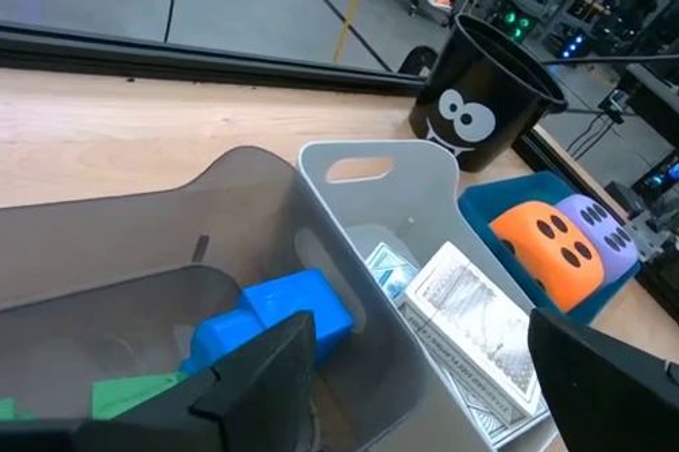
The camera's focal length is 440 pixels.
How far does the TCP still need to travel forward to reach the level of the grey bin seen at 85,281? about 0.090 m
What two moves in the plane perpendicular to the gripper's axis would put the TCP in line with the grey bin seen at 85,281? left 0.148 m and down 0.029 m
